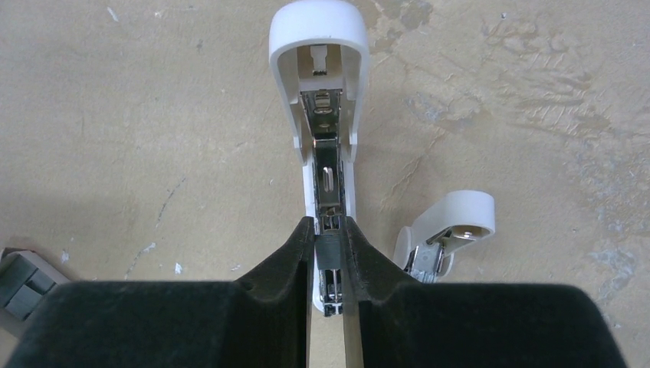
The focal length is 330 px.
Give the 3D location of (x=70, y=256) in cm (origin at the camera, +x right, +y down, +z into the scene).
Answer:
(-16.4, 4.2, 20.7)

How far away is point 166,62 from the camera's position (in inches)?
7.74

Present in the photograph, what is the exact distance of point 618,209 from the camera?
0.208 metres

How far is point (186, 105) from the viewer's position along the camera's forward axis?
0.653 feet

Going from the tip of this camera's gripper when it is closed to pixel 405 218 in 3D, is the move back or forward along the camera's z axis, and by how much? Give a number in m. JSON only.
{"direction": "forward", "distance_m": 0.058}

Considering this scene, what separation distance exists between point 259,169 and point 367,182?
0.218 feet

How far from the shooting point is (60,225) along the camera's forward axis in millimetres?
205

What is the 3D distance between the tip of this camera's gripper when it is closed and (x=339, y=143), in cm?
3.8

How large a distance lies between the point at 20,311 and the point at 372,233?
22.0 cm

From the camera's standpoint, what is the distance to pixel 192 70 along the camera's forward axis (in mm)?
197

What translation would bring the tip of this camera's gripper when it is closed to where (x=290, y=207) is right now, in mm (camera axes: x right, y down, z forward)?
(-24, -4, 56)

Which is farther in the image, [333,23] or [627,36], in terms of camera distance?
[627,36]

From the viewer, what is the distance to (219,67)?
0.647 feet

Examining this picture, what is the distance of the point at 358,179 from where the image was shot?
0.204 meters

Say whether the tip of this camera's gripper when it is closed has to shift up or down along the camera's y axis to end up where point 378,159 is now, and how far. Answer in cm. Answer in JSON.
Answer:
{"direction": "up", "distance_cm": 3.3}

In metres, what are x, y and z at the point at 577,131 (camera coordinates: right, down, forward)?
(0.152, -0.036, 0.203)

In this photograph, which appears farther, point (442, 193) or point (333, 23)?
point (442, 193)

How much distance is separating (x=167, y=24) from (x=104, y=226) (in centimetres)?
12.9

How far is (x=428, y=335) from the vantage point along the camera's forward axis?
3.1cm

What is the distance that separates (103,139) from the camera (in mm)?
200

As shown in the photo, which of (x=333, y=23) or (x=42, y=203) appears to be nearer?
(x=333, y=23)

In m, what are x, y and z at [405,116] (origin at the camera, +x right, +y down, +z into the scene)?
(0.045, -0.044, 0.201)

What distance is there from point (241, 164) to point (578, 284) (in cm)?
22.8

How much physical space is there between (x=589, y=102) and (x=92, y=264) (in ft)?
1.068

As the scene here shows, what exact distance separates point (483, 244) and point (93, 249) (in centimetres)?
24.5
